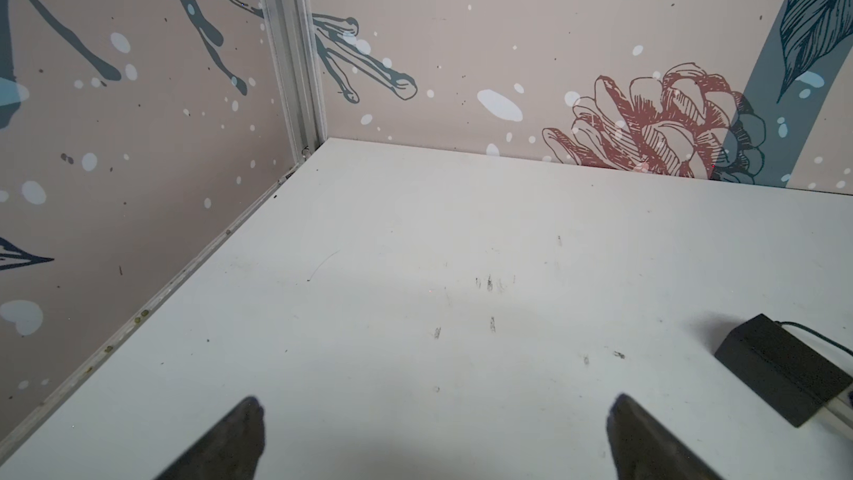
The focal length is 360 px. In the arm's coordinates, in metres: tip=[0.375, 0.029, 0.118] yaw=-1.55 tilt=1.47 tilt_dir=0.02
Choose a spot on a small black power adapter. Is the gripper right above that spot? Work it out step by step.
Small black power adapter: pixel (784, 375)
Spot straight below the gripper: below the picture
Gap right in the picture ≈ 0.206 m
Gap up in the picture ≈ 0.069 m
Picture right, in the arm's axes = (cos(yaw), sin(yaw)) = (cos(-1.55), sin(-1.55)) = (0.021, -1.000)
Picture up, in the arm's axes = (-sin(yaw), cos(yaw)) = (1.000, 0.021)
Move = gap right × picture right + gap up × picture up = 0.206 × (0.021, -1.000) + 0.069 × (1.000, 0.021) = (0.073, -0.205) m
Target = tip + move = (0.375, 0.029) + (0.073, -0.205) = (0.448, -0.176) m
Length of the move = √(0.073² + (-0.205)²) = 0.218 m
Lined up (within 0.02 m)? 0.218 ≥ 0.02, so no
